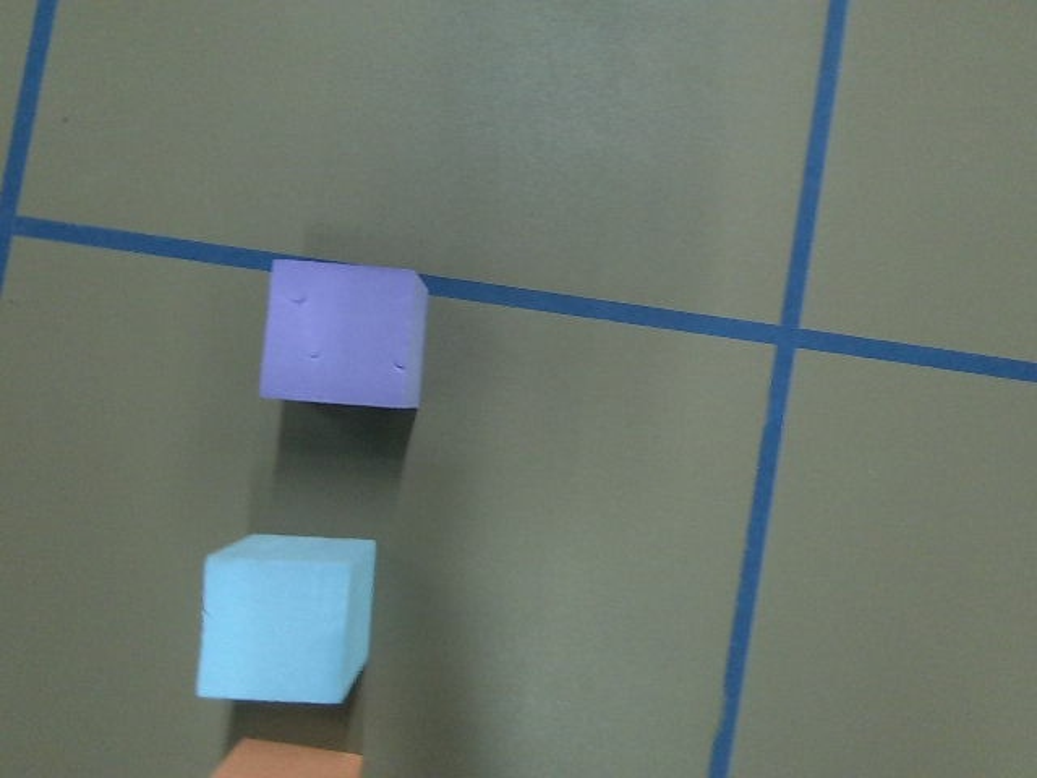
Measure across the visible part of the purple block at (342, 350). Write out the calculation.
Actual size ≈ 5.8 cm
Endpoints: (338, 402), (351, 267)
Size in the image = √((351 - 338)² + (402 - 267)²) = 136 px
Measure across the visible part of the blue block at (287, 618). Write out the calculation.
Actual size ≈ 7.5 cm
Endpoints: (203, 613), (368, 623)
Size in the image = √((368 - 203)² + (623 - 613)²) = 165 px
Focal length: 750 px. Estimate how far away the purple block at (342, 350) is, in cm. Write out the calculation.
Depth = focal length × actual size / size in the image = 750 × 5.8 / 136 = 32.0 cm
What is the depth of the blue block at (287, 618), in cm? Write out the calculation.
Depth = focal length × actual size / size in the image = 750 × 7.5 / 165 = 34.1 cm
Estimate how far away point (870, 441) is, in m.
0.384
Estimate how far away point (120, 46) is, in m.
0.379
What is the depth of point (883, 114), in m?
0.389
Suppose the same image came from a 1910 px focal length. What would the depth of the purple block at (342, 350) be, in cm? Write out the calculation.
Depth = focal length × actual size / size in the image = 1910 × 5.8 / 136 = 81.5 cm
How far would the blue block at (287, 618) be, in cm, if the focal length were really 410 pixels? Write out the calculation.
Depth = focal length × actual size / size in the image = 410 × 7.5 / 165 = 18.6 cm
